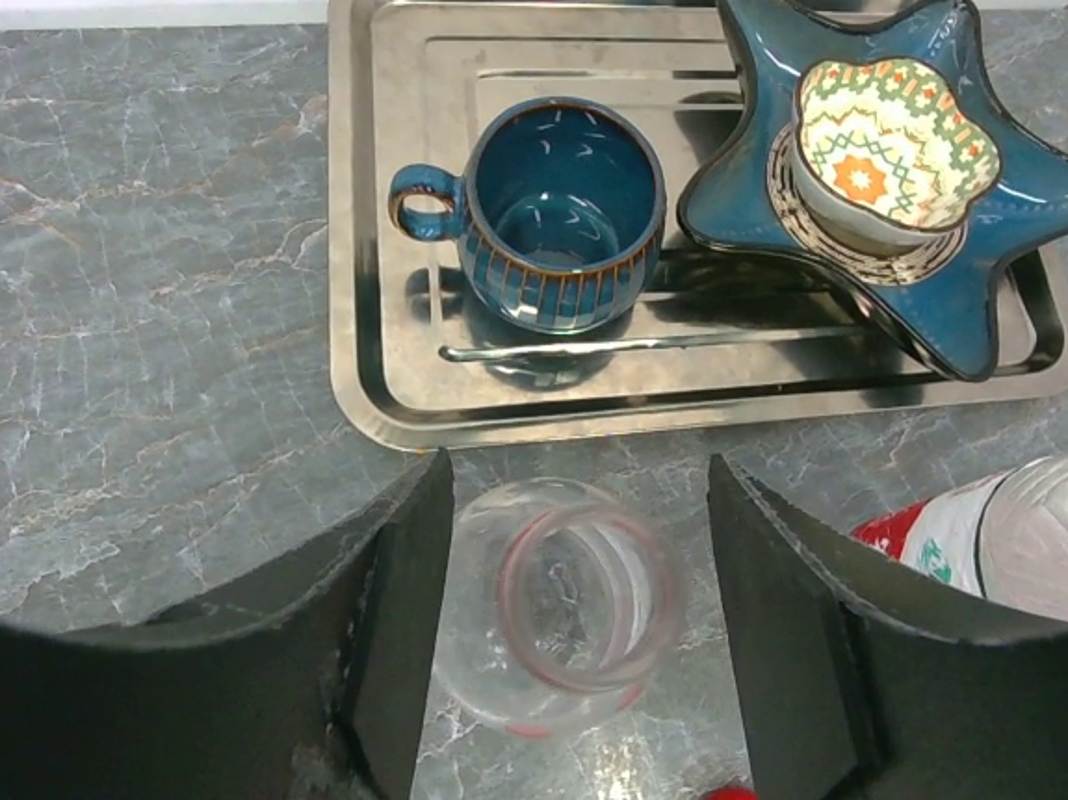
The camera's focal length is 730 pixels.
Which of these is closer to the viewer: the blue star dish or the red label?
The red label
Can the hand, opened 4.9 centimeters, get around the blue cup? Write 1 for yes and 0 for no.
0
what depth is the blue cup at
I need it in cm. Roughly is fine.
32 centimeters
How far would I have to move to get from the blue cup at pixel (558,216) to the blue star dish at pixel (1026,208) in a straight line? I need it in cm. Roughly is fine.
22 centimeters
